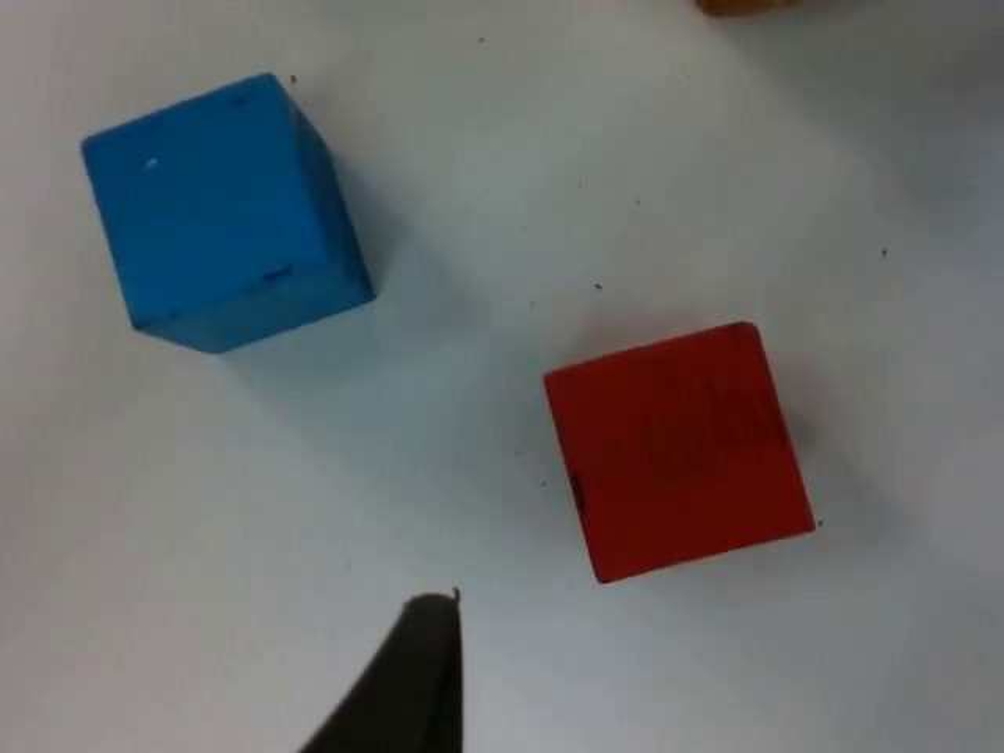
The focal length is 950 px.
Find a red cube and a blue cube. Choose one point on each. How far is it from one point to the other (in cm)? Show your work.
Red cube: pixel (681, 463), depth: about 21.1 cm
Blue cube: pixel (225, 215), depth: about 22.5 cm
Gap across the image: about 11.9 cm
Depth gap = 22.5 - 21.1 = 1.4 cm
Distance = sqrt(gap across the image^2 + depth gap^2) = sqrt(11.9^2 + 1.4^2) = 12.0 cm
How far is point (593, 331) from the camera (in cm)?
26.4
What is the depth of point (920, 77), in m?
0.262
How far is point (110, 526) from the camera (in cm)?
27.0
